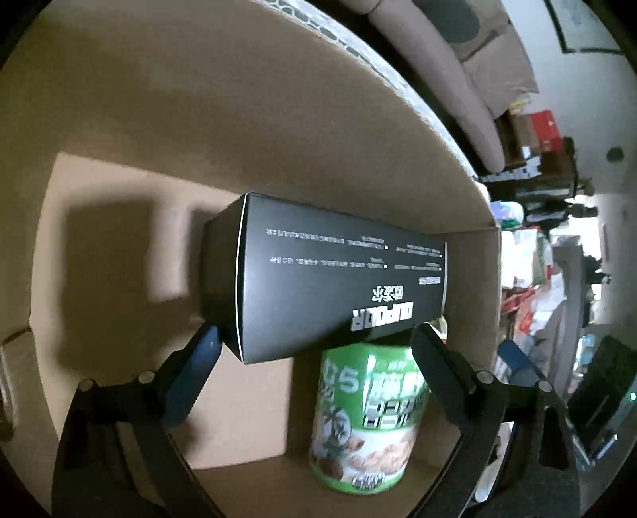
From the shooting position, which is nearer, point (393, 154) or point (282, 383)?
point (393, 154)

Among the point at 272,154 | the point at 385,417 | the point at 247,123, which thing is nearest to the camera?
the point at 247,123

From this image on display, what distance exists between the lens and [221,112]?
0.080 meters

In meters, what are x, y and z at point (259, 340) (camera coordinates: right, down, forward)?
(-0.023, 0.034, 0.095)

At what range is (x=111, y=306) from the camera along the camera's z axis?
0.115 m

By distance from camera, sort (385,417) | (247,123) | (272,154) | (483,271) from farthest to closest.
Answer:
(483,271)
(385,417)
(272,154)
(247,123)

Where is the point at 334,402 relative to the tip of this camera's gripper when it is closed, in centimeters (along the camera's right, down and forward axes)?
(1.4, 7.3, 3.0)

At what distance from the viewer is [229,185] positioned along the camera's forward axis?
15.5cm

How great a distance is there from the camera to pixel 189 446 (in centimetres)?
13.6

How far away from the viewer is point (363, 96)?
0.071 meters

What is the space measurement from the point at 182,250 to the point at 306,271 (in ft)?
0.316

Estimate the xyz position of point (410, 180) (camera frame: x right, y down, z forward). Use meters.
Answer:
(0.052, -0.043, 0.124)

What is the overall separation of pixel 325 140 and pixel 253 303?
7.5 cm

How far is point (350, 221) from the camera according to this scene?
0.401 feet

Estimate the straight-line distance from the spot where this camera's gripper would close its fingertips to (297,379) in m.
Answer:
0.106

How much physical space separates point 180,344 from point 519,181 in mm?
2582

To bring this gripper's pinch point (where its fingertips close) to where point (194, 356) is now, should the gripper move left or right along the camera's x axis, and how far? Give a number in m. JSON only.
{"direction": "left", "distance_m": 0.048}

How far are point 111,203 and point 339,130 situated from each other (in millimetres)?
146

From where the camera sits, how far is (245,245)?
9.1 cm

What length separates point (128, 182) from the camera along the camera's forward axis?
122 mm

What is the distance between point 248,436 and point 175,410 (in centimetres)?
15.3

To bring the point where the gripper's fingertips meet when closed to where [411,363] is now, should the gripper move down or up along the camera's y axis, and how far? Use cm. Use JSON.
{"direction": "down", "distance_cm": 3.7}

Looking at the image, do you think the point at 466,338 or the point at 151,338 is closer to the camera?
the point at 151,338

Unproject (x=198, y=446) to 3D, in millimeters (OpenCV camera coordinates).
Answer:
(-98, 157, 140)

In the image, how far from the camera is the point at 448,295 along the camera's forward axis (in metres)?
0.205

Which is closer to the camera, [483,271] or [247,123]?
[247,123]
